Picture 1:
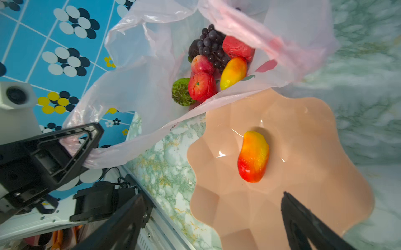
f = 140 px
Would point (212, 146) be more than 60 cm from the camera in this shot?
No.
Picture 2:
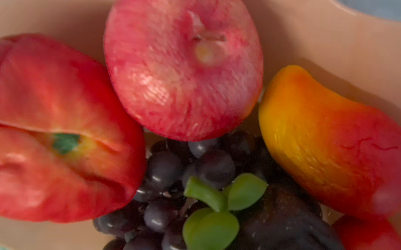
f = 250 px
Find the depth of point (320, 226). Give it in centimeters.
8.1 cm.
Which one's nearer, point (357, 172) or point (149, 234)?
Point (357, 172).
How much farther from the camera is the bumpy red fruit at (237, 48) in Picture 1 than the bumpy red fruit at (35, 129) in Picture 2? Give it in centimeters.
19.9 cm.
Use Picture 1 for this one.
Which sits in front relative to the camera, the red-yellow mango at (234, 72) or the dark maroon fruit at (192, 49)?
The red-yellow mango.
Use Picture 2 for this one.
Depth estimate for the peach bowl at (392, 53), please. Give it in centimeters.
8.6 cm.
